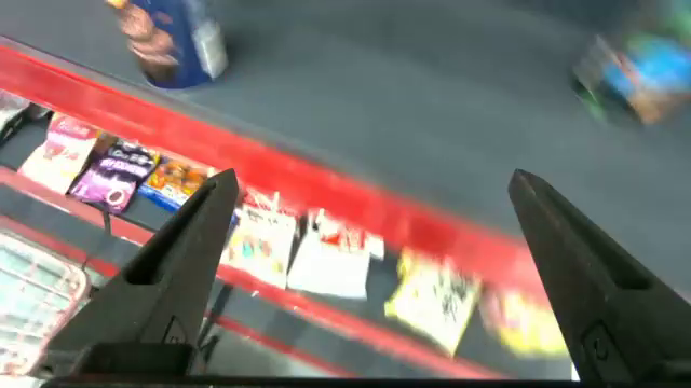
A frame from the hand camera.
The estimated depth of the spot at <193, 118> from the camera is 257 mm.
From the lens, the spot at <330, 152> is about 257 mm away.
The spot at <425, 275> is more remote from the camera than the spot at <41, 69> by 364 mm.
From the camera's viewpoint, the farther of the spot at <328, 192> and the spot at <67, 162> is the spot at <67, 162>.
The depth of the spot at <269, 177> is 267 mm.
